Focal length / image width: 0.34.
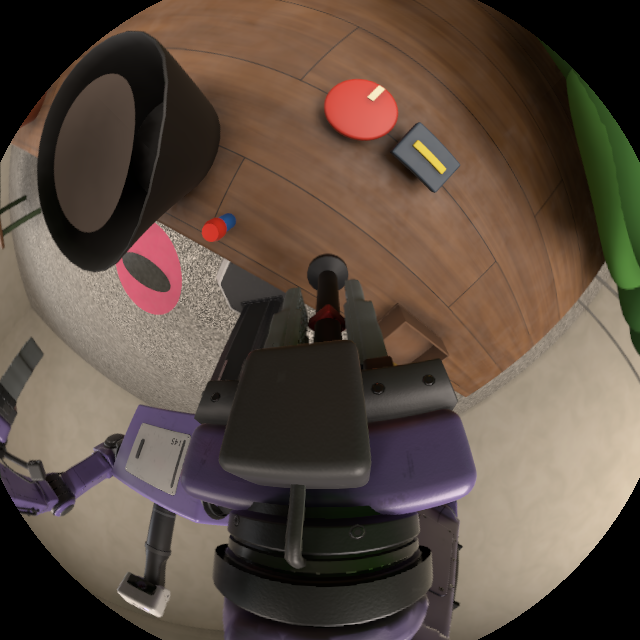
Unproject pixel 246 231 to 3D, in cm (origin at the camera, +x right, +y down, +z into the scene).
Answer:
(-11.5, -13.8, 30.3)

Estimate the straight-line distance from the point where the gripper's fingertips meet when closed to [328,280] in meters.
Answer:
0.026

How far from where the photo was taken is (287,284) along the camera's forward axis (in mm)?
363

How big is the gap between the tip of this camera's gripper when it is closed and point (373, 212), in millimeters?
202

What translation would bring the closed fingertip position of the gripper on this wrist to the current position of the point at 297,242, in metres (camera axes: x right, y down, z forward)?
(-0.039, -0.104, 0.158)

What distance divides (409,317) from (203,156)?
401 mm

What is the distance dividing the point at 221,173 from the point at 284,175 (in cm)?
9.7

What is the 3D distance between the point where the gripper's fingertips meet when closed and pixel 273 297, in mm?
981

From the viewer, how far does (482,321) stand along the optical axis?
1.310ft

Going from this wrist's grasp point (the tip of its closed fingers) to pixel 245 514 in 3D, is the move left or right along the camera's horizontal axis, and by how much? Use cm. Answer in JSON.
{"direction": "left", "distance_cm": 2.4}

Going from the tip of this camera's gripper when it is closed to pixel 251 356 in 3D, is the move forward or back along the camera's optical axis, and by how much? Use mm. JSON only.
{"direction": "back", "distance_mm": 100}

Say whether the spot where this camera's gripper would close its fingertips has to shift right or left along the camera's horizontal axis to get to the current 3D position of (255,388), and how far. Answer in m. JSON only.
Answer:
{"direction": "left", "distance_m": 0.019}

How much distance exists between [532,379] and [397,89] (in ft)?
11.153

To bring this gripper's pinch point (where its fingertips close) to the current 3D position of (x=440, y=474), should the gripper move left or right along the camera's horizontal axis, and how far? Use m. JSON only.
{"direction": "right", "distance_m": 0.027}

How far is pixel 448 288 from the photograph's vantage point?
353 millimetres

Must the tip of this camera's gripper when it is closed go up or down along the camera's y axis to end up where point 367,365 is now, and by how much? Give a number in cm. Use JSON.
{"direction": "down", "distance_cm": 3.4}

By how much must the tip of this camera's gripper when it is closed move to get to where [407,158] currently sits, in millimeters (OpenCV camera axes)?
(100, -176, 32)

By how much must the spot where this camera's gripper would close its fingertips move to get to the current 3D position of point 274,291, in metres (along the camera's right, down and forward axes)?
(-0.239, -0.132, 0.929)

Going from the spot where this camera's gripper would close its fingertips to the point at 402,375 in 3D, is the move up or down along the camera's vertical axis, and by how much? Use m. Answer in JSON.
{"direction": "down", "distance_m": 0.034}

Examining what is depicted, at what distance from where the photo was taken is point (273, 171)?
0.805 ft
